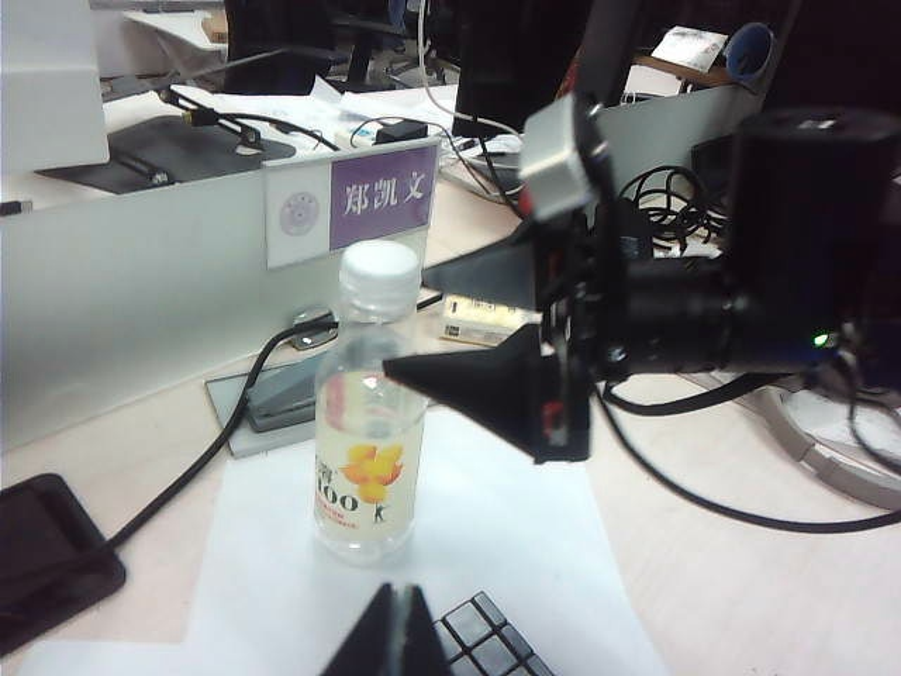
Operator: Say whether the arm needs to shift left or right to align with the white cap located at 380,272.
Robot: Left.
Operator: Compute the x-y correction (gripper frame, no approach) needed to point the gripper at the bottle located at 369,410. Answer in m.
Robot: Left by 0.042 meters; down by 0.118 meters.
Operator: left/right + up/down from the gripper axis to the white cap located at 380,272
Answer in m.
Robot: Left by 0.032 meters; down by 0.041 meters.
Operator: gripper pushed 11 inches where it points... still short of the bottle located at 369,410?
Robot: No.
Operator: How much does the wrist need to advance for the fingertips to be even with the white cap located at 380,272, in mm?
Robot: 220 millimeters.
